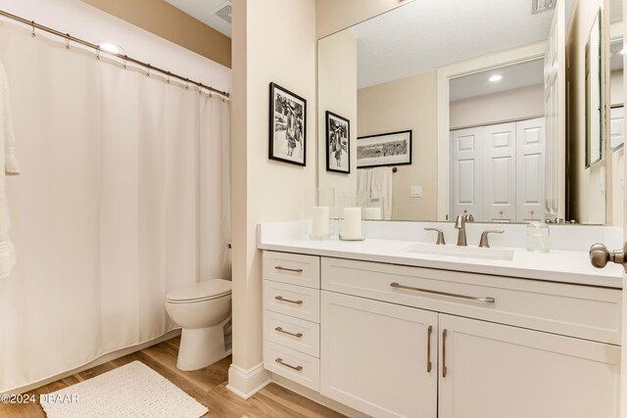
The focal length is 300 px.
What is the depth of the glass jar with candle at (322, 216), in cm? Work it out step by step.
Opposite edges: (318, 188), (319, 239)
Actual size ≈ 33.5 cm
Size in pixels = √((319 − 318)² + (239 − 188)²) = 51 px
Depth = focal length × actual size ÷ size in pixels = 300 × 33.5 ÷ 51 = 197.1 cm
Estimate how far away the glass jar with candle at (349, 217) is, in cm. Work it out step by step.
Opposite edges: (350, 193), (351, 241)
Actual size ≈ 27.4 cm
Size in pixels = √((351 − 350)² + (241 − 193)²) = 48 px
Depth = focal length × actual size ÷ size in pixels = 300 × 27.4 ÷ 48 = 171.2 cm
